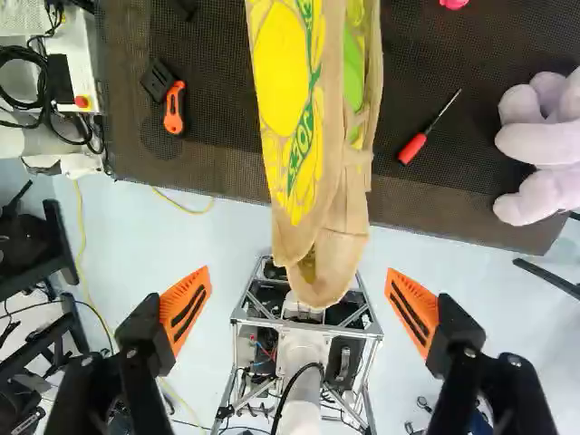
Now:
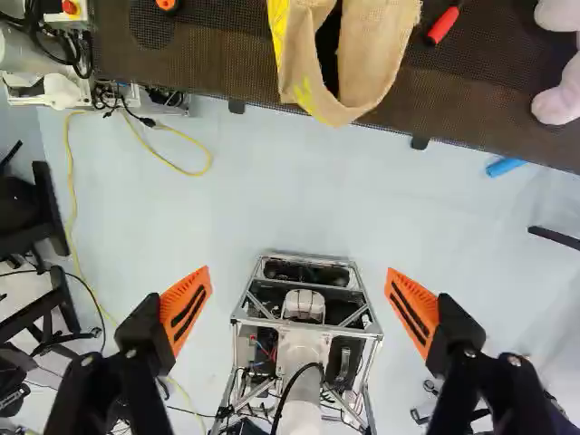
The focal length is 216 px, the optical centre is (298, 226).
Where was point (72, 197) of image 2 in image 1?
[81, 231]
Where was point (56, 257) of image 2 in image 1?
[67, 286]
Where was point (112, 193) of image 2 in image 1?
[120, 229]
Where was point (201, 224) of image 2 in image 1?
[204, 256]
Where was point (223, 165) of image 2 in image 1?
[224, 204]
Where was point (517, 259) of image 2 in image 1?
[502, 289]
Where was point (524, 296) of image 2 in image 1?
[510, 322]
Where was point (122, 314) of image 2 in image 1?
hidden
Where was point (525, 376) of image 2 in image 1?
on the gripper
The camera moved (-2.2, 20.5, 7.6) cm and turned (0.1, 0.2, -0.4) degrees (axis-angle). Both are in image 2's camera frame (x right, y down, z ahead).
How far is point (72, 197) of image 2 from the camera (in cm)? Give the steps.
In image 1: (81, 231)
Lens distortion: too large to triangulate
Depth by eye ≈ 126.3 cm
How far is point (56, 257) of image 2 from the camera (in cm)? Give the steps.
In image 1: (67, 286)
Lens distortion: too large to triangulate
Depth by eye ≈ 139.9 cm
